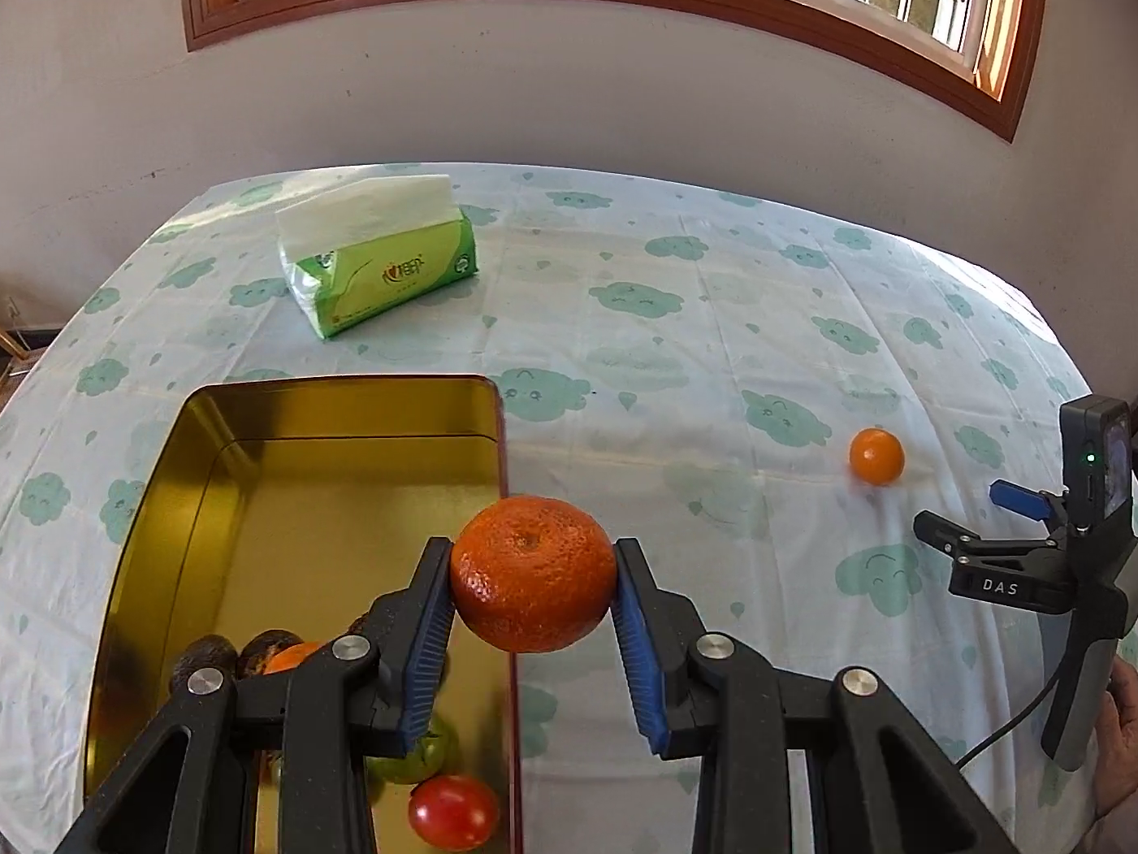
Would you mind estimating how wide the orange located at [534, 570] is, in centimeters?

3.6 centimeters

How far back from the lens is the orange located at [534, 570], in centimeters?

10.0 centimeters

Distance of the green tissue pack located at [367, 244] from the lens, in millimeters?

314 millimeters

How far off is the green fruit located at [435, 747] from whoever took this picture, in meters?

0.151 meters

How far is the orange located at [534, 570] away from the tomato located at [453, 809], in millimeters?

116 millimeters

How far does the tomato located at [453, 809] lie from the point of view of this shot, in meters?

0.137 meters

